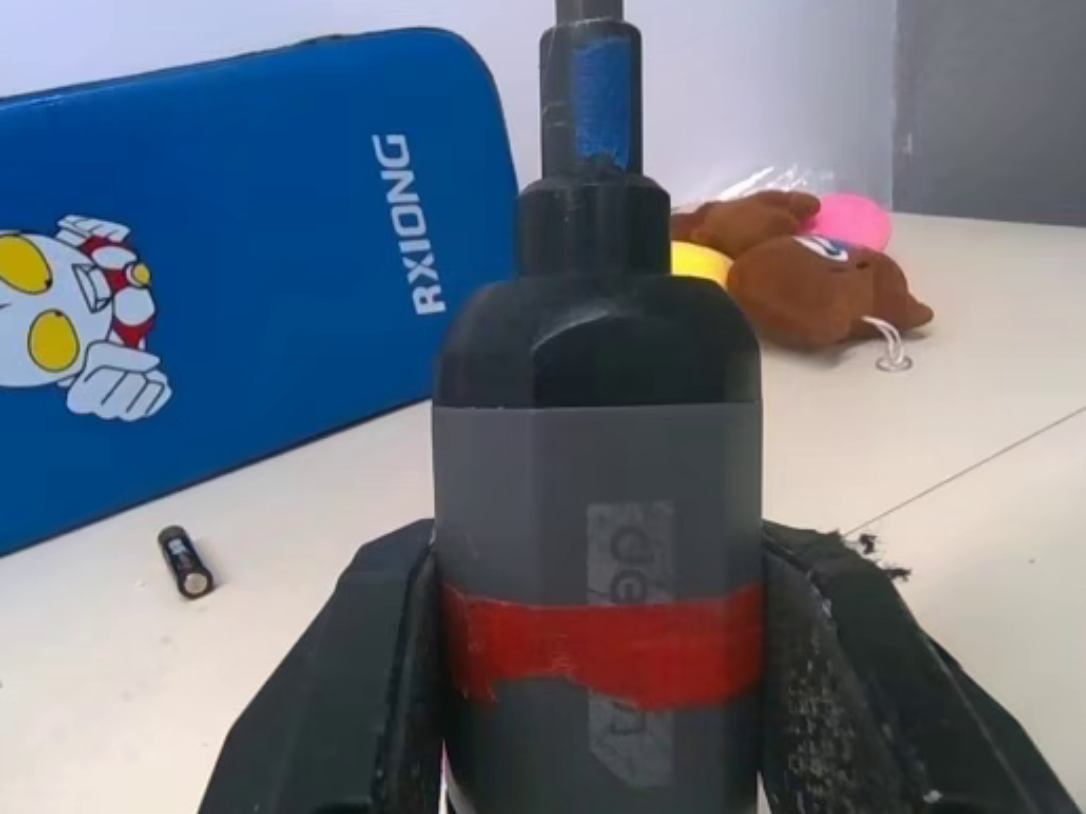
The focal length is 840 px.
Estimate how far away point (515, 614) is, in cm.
7.9
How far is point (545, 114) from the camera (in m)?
0.09
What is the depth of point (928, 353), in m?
0.41
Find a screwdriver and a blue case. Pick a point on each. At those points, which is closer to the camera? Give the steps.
Screwdriver: at (599, 401), depth ~ 7.6 cm
Blue case: at (123, 287), depth ~ 36.8 cm
Comparison: 7.6 < 36.8
Closer: screwdriver
